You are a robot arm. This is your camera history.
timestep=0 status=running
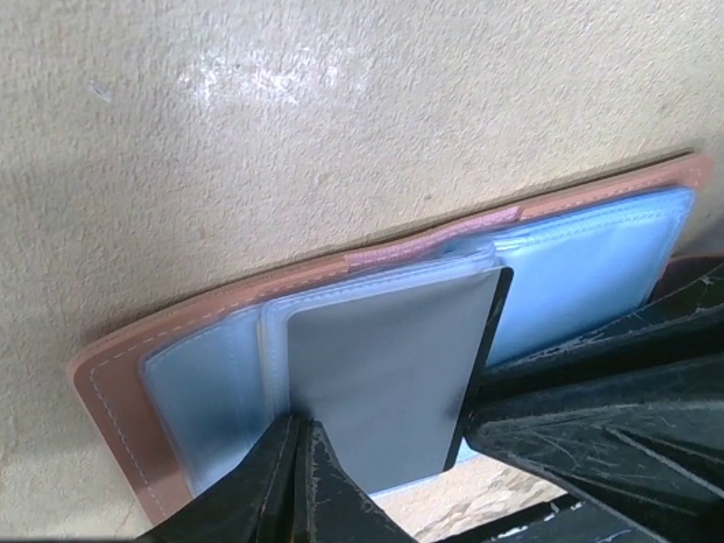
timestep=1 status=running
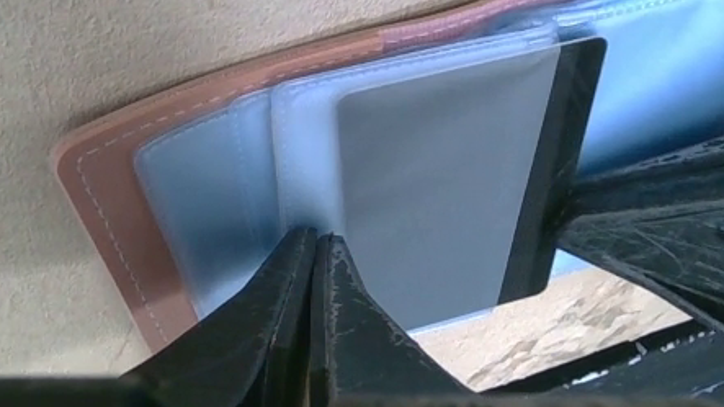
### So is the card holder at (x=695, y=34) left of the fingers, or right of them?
right

